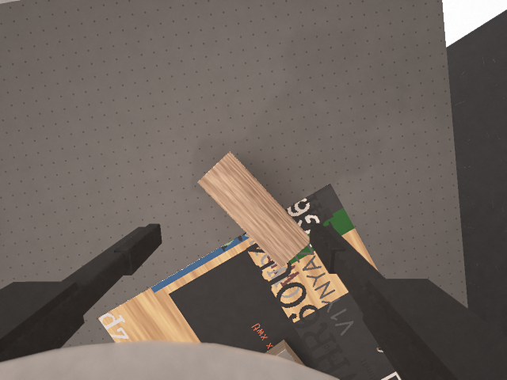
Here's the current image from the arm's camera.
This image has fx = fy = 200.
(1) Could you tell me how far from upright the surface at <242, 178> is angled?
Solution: 90°
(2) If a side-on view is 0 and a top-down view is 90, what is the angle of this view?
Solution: 84°
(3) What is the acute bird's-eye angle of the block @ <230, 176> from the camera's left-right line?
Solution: 47°
